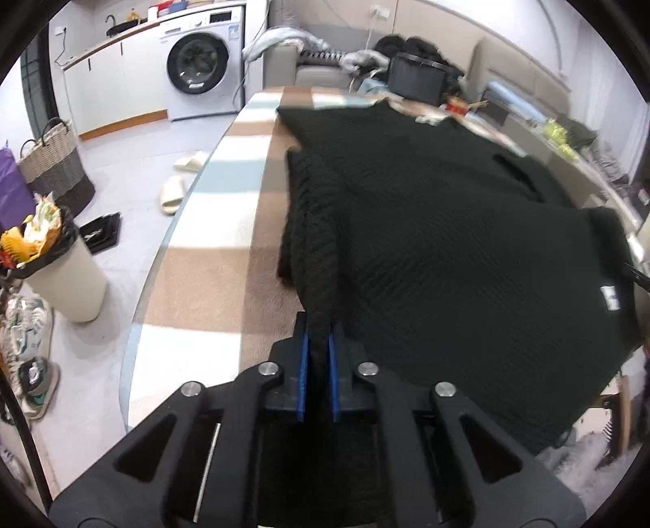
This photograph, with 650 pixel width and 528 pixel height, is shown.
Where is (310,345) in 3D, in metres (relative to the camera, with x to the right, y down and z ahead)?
(-0.002, 0.037, 0.103)

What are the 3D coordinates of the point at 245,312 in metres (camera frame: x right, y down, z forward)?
(-0.041, 0.032, 0.140)

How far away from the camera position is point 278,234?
0.182 meters

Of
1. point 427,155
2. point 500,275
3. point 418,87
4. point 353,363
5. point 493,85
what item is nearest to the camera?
point 353,363

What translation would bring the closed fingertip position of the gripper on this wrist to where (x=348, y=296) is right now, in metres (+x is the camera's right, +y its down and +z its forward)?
(0.019, -0.013, 0.015)

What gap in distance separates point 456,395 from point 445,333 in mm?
83

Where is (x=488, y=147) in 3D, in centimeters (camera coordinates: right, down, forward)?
(34.0, -21.9, 37.6)

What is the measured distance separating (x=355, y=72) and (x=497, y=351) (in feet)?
5.618

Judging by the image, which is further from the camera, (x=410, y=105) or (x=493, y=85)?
(x=493, y=85)

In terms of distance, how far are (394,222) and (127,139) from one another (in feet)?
7.141

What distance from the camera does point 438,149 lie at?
0.299 m

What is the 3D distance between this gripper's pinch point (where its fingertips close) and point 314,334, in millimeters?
25

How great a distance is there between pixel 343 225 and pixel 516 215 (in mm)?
224

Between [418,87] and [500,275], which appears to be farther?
[418,87]

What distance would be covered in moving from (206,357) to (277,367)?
66mm

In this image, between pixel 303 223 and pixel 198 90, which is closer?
pixel 303 223

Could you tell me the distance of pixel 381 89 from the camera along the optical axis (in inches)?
39.99

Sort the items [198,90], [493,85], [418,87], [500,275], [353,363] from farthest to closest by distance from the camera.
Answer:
[493,85]
[198,90]
[418,87]
[500,275]
[353,363]

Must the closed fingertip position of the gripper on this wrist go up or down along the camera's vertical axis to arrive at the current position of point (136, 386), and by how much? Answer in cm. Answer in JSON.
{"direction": "down", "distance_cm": 3.7}

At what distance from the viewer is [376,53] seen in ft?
4.049

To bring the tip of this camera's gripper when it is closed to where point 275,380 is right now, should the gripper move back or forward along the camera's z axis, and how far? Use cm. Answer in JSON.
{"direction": "back", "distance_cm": 5.8}

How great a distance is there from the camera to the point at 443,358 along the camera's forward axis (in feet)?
0.411

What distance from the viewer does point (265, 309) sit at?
0.143 meters

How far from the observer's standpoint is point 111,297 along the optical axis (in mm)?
603

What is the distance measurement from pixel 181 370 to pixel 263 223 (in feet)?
0.392

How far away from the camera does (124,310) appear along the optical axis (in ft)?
1.920

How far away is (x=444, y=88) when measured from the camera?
0.842 m
